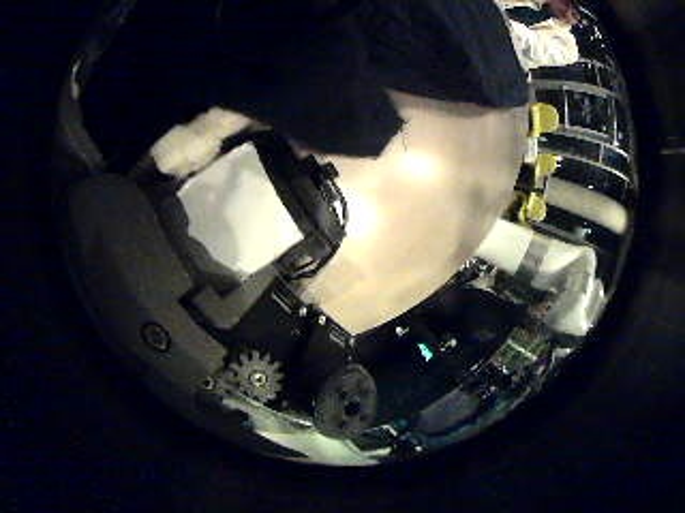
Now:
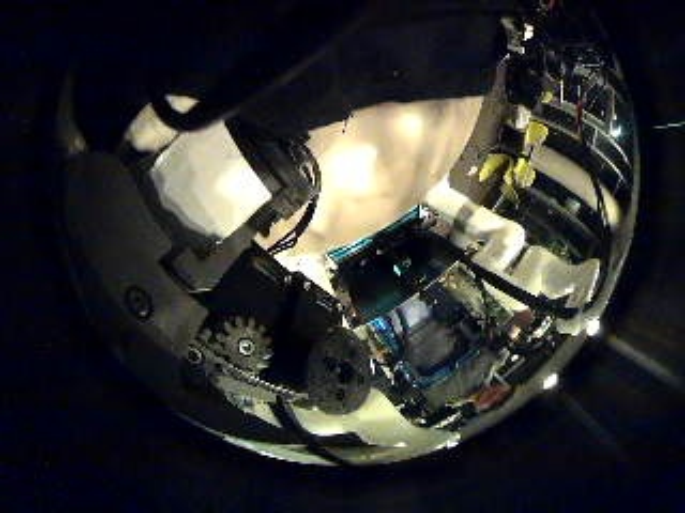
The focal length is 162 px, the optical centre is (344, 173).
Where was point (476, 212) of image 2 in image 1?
[550, 247]
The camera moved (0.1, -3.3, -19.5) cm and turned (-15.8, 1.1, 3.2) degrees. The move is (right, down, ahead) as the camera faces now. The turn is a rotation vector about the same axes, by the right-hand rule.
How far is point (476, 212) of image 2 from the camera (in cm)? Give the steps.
Same point in image 1: (550, 247)
Lens distortion: too large to triangulate
Estimated depth ≈ 34.9 cm
